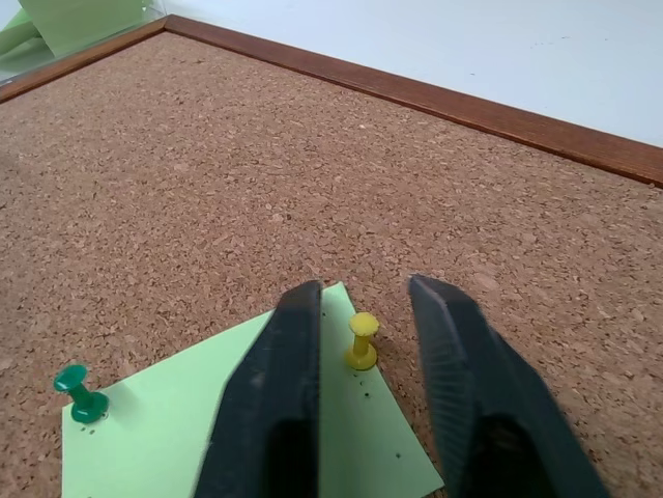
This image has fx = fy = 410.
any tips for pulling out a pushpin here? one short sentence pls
Grip it by the head and pull straight out, keeping clear of the sharp point.
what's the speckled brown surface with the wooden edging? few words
A cork board
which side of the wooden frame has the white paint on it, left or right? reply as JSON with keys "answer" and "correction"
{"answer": null, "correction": "The wooden frame isn't painted white; it's reddish brown."}
Distance between the point at (614, 323) and the point at (194, 390) please
Measure in mm. No need to be exact. Answer in a sentence.
It comes to 103 mm.
